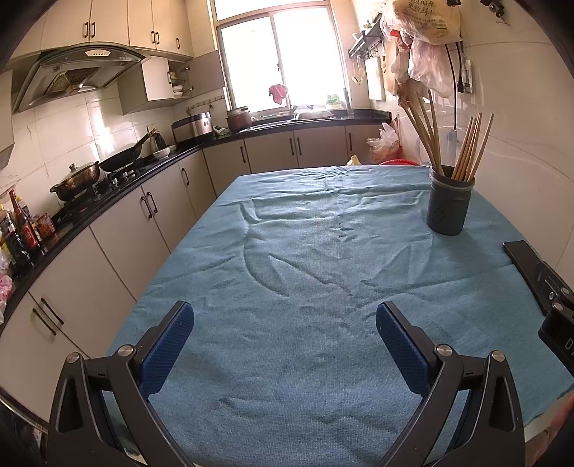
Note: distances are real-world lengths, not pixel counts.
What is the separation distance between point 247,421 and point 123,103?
6.614 ft

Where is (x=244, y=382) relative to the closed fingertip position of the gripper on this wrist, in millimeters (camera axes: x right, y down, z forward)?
(-38, 97, 40)

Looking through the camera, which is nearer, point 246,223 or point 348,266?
point 348,266

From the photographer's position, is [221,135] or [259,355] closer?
[259,355]

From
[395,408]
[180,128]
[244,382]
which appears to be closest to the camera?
[395,408]

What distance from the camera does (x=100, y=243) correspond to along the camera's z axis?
68.7 centimetres

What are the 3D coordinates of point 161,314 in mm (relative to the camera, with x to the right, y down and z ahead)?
(-166, 101, 251)

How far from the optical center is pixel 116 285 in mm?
752

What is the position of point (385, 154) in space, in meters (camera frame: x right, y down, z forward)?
(0.618, -0.523, 1.195)

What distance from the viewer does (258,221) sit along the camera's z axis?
42.6 centimetres

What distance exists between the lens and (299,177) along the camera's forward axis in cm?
60.6

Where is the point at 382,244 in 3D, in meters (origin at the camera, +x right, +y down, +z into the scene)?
(0.148, 0.008, 0.313)

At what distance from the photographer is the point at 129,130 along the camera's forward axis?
131.2 cm

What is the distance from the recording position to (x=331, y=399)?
0.147 meters

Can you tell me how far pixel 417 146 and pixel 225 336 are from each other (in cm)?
121.1

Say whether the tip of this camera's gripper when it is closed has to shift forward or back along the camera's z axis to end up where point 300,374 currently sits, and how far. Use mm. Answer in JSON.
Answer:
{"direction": "forward", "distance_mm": 42}

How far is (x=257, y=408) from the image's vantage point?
0.480ft

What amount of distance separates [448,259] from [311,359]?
0.240m

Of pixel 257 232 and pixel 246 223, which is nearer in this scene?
pixel 257 232

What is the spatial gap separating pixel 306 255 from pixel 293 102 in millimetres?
1989

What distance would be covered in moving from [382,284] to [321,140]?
1.408 meters

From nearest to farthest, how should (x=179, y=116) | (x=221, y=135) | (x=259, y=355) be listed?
(x=259, y=355) < (x=221, y=135) < (x=179, y=116)

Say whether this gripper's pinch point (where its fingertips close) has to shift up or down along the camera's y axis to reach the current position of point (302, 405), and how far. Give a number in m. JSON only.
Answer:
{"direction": "down", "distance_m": 0.103}

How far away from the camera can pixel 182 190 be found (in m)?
1.316

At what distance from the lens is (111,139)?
1144 millimetres

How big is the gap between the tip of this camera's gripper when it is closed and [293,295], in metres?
0.134

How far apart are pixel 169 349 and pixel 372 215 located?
38.2 centimetres
